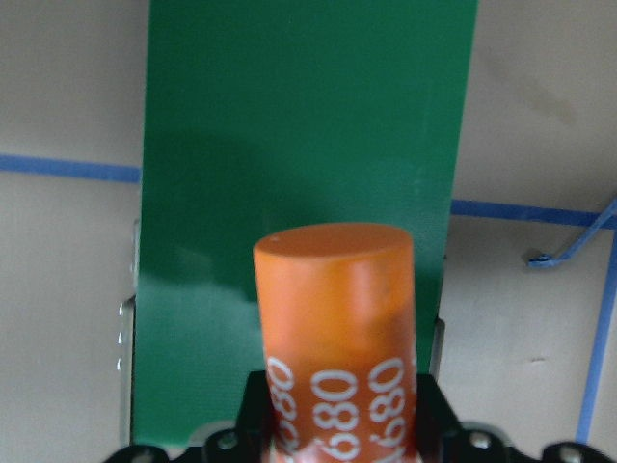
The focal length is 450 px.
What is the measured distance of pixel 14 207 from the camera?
27.2 cm

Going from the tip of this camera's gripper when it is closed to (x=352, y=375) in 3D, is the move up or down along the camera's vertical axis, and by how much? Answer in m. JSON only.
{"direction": "up", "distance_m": 0.022}

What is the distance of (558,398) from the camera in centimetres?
32.1

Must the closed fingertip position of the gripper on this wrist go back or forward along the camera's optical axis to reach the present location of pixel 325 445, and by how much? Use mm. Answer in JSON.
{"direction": "back", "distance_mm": 42}

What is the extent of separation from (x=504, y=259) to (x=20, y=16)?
13.19 inches

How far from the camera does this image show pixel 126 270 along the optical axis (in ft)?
0.926

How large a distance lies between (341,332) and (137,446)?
0.055 metres

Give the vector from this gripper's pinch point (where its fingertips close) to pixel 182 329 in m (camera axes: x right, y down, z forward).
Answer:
(-0.075, -0.011, 0.055)

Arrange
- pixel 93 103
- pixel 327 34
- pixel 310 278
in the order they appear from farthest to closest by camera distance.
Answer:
pixel 93 103
pixel 327 34
pixel 310 278

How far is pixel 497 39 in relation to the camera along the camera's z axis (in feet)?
0.920

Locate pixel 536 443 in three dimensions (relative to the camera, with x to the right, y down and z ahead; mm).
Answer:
(164, 155, 325)

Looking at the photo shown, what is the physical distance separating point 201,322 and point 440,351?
0.124 metres

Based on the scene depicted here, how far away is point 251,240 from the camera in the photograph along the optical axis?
213mm

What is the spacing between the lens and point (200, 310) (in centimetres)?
21.6

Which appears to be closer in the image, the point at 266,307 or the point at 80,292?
the point at 266,307

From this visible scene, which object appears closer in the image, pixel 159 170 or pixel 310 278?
pixel 310 278

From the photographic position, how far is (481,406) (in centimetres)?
31.7

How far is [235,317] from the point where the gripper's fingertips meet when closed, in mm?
78

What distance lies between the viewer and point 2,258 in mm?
275

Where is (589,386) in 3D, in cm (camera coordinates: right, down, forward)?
(20.1, 11.3, 32.2)

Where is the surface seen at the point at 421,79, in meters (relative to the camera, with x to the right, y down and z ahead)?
(0.051, -0.071, 0.209)

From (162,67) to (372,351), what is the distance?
0.514 feet

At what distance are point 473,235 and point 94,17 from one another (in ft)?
0.886

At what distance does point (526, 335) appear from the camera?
31.2cm

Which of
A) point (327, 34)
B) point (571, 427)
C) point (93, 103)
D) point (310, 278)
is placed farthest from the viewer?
point (571, 427)

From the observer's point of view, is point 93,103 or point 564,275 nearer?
point 93,103

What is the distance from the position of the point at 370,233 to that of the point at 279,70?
11.1cm
